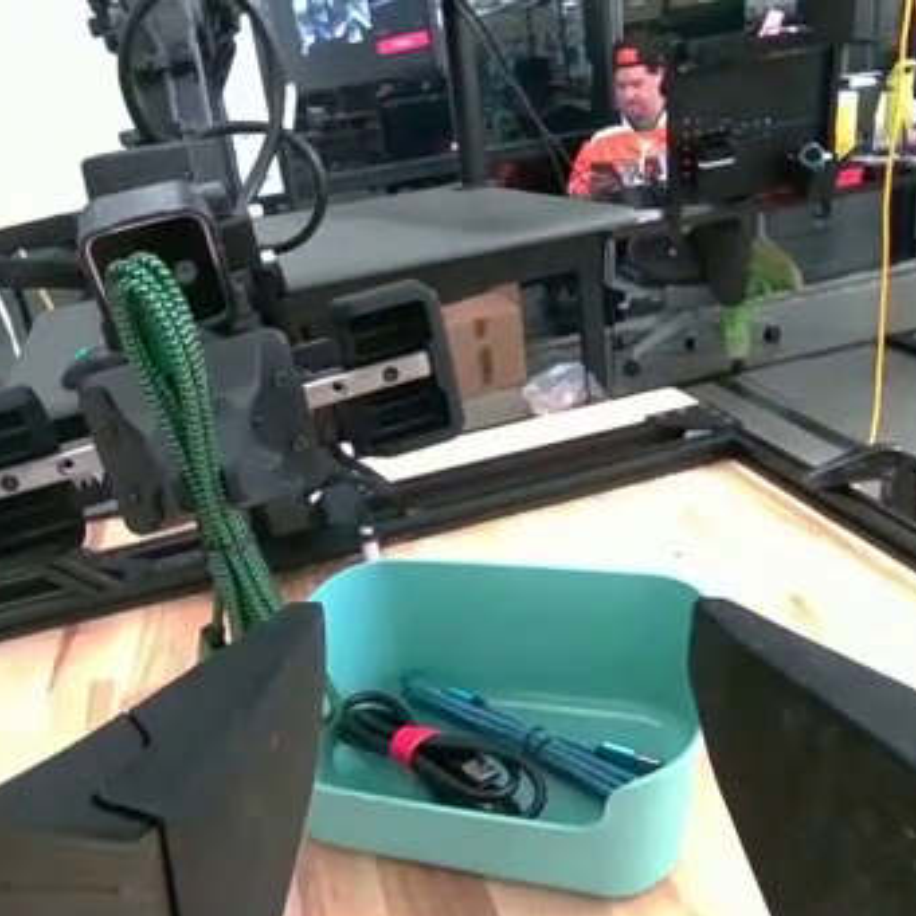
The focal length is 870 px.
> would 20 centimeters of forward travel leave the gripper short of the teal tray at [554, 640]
Yes
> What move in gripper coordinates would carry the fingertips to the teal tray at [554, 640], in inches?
right 2.0, down 7.3 and forward 12.1
